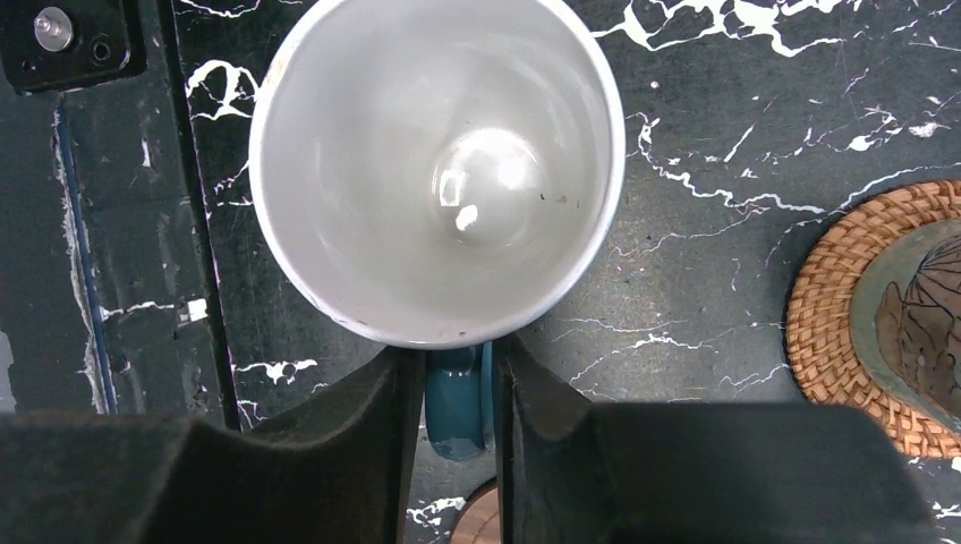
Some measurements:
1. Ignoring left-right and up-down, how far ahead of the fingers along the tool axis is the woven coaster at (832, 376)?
0.9 centimetres
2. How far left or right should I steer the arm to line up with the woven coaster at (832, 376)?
14.7 centimetres right
